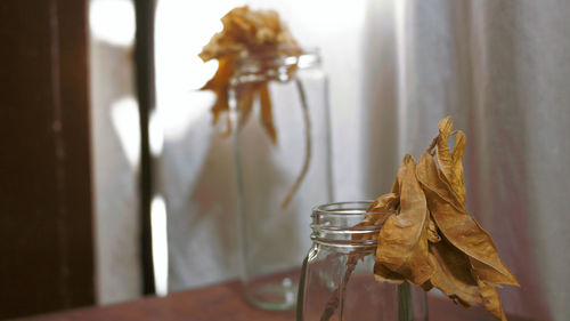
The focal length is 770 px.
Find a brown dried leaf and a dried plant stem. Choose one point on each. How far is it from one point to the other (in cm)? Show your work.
Brown dried leaf: pixel (458, 221), depth ≈ 42.8 cm
Dried plant stem: pixel (307, 145), depth ≈ 63.4 cm
Difference in the image plane ≈ 9.0 cm
Depth difference = 63.4 - 42.8 = 20.6 cm
Straight-line distance = √(difference in the image plane² + depth difference²) = √(9.0² + 20.6²) = 22.5 cm
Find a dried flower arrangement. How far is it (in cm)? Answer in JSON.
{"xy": [261, 47], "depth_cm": 62.3}
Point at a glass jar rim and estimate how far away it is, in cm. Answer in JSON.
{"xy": [274, 64], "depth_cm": 62.5}
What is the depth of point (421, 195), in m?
0.427
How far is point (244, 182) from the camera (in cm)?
65.0
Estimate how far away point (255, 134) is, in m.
0.647
